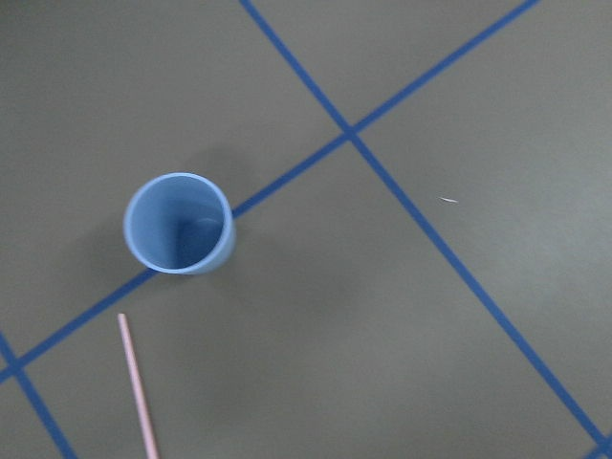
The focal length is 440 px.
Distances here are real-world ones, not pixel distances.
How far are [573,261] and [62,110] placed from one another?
545 mm

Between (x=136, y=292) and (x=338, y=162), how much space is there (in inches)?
9.38

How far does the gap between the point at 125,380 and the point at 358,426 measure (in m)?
0.220

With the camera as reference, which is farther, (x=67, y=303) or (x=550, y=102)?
(x=550, y=102)

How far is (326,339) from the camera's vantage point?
1.387 feet

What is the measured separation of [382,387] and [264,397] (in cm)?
11.1

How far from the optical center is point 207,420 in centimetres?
40.7

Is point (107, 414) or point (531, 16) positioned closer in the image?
point (107, 414)

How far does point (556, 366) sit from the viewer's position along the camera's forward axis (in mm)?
421

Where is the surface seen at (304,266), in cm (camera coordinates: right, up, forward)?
(-0.3, -3.8, 43.6)

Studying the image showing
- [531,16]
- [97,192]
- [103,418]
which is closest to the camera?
[103,418]

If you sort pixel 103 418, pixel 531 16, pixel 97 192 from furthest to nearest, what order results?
1. pixel 531 16
2. pixel 97 192
3. pixel 103 418

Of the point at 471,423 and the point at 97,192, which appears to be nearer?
the point at 471,423

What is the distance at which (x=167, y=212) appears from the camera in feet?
1.293

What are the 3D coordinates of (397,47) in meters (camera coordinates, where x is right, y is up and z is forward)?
(0.099, 0.198, 0.484)

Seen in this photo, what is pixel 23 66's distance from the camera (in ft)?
1.543

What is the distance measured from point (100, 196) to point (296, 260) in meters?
0.208

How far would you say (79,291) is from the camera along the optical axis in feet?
1.401

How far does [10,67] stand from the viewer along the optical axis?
1.541 ft

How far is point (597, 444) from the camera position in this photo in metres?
0.409

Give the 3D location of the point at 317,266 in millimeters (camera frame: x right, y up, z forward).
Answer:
(11, -38, 436)

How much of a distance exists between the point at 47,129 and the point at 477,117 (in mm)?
451

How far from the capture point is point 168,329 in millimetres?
422
